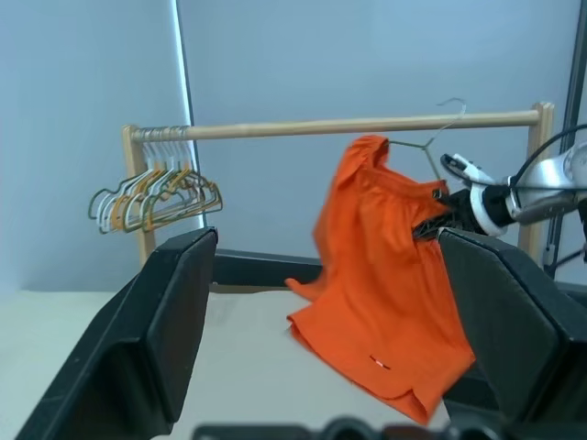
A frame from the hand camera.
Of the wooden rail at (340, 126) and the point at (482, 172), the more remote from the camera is the wooden rail at (340, 126).
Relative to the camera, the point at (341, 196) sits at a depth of 59cm.
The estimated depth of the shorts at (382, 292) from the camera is 58cm.
